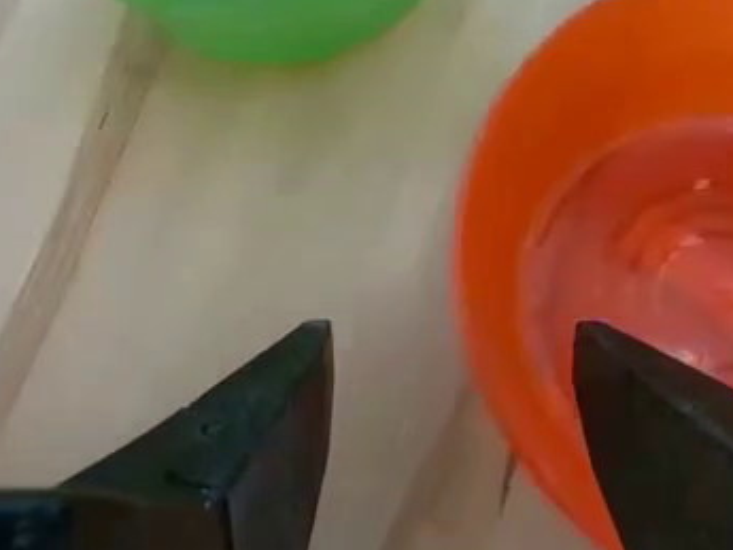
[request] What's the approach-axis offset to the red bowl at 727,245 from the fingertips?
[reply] Around 0.050 m
